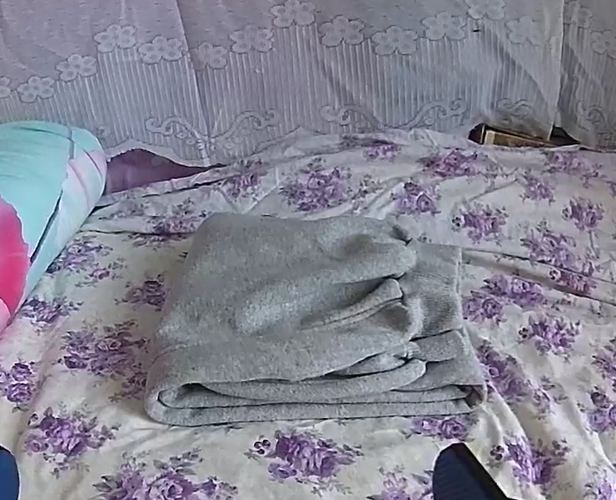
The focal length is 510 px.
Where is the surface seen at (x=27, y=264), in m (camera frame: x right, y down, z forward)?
(-0.250, 0.009, 0.405)

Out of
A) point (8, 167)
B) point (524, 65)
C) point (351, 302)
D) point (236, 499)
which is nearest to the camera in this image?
point (236, 499)

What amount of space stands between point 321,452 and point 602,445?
0.729 feet

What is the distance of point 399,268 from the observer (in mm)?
386

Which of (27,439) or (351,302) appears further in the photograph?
(351,302)

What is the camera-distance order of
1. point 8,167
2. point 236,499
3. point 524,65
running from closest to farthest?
1. point 236,499
2. point 8,167
3. point 524,65

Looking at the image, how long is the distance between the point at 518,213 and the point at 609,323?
0.161 meters

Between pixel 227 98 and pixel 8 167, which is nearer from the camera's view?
pixel 8 167

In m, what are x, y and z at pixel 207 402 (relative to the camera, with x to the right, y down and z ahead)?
(-0.069, 0.106, 0.337)

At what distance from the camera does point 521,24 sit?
0.537 metres

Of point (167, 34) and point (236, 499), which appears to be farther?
point (167, 34)

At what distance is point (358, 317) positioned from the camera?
0.360 metres

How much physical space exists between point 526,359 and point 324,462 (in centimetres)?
22.1

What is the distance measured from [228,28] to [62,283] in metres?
0.357

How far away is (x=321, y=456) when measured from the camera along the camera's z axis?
1.001 ft

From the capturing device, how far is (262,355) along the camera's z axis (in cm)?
33.2

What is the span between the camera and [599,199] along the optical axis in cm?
57.6

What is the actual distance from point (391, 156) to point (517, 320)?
0.226m

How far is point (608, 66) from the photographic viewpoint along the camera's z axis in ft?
1.870

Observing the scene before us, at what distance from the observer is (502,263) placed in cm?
51.3

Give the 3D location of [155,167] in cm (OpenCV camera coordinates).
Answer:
(-20.0, -11.4, 64.9)

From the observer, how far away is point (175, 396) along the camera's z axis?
0.336 meters

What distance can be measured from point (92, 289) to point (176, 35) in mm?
332
